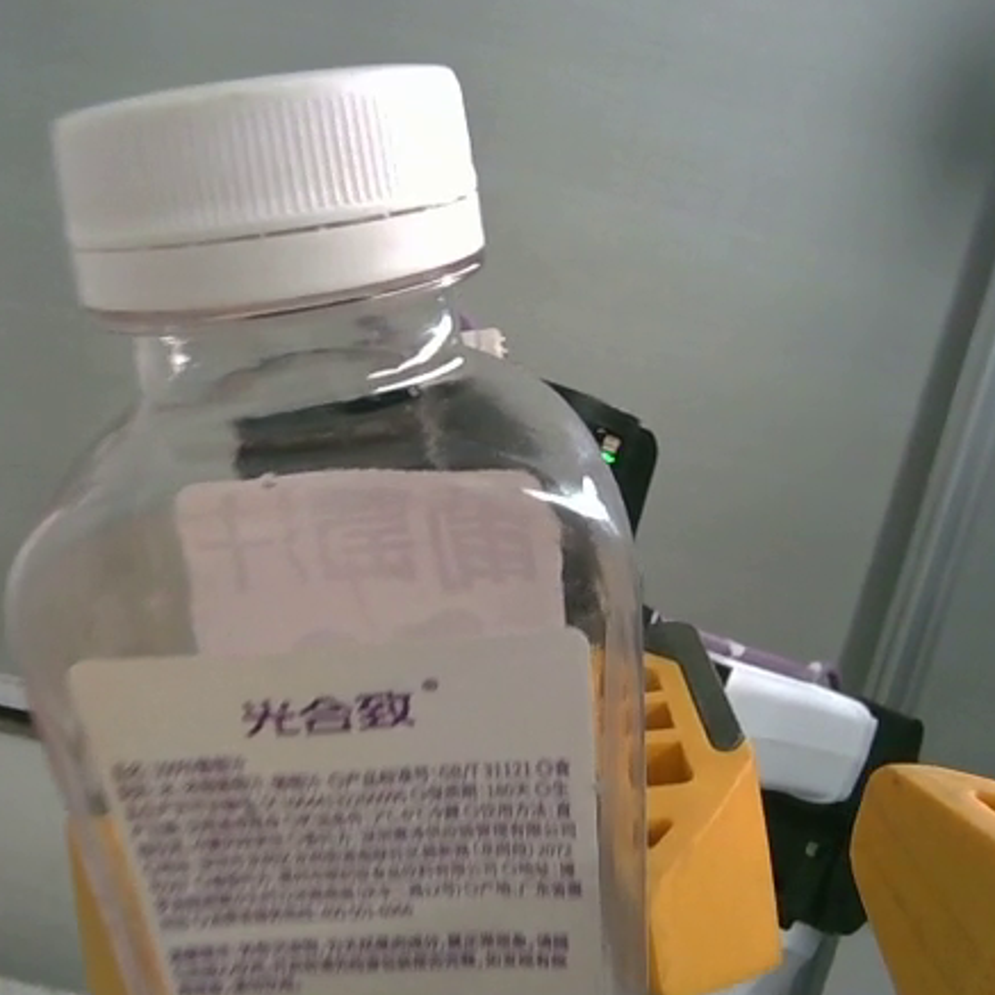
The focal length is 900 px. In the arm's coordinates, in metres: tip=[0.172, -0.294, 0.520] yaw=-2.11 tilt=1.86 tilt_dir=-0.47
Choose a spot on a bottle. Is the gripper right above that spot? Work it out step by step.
Bottle: at (322, 606)
Spot straight below the gripper: (390, 920)
Offset right in the picture ≈ -0.013 m
Offset up in the picture ≈ -0.010 m, after correcting for the viewing angle (in raw pixels, the point is above the landing spot)
Picture right, in the arm's axes = (cos(yaw), sin(yaw)) = (cos(-2.11), sin(-2.11)) = (-0.513, -0.858)
Picture up, in the arm's axes = (-sin(yaw), cos(yaw)) = (0.858, -0.513)
Move = offset right × picture right + offset up × picture up = -0.013 × (-0.513, -0.858) + (-0.010) × (0.858, -0.513) = (-0.002, 0.016) m
Goal = tip + move = (0.172, -0.294) + (-0.002, 0.016) = (0.170, -0.278) m
Length of the move = √((-0.002)² + 0.016²) = 0.016 m
Lined up (within 0.02 m)? 0.016 < 0.02, so yes
